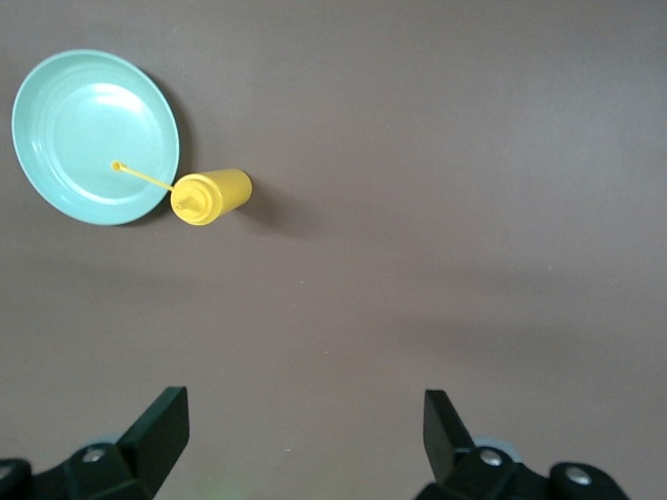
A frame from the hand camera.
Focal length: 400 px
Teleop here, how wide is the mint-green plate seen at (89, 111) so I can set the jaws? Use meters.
0.196
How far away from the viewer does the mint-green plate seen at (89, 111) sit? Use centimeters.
48.4
